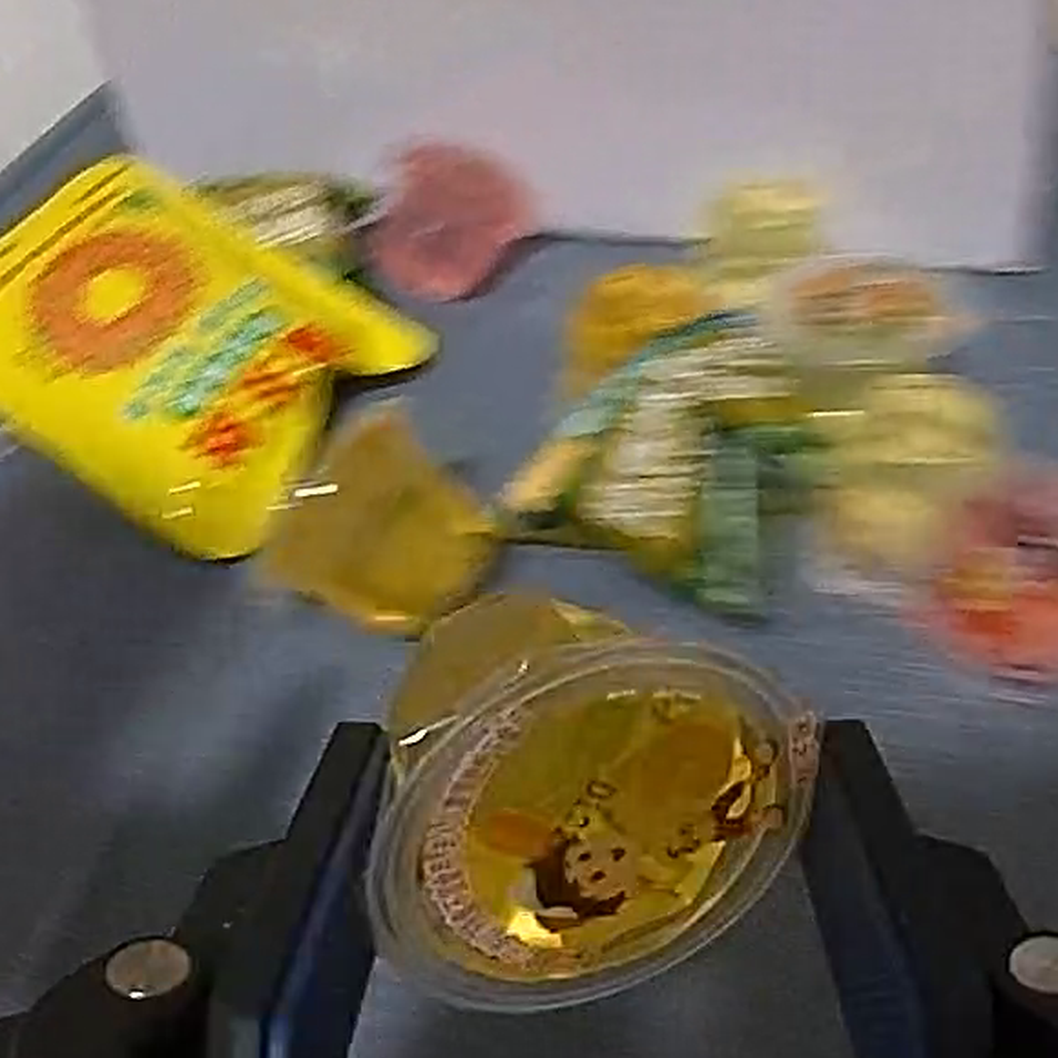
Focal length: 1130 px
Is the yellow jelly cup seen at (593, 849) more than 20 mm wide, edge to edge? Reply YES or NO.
YES.
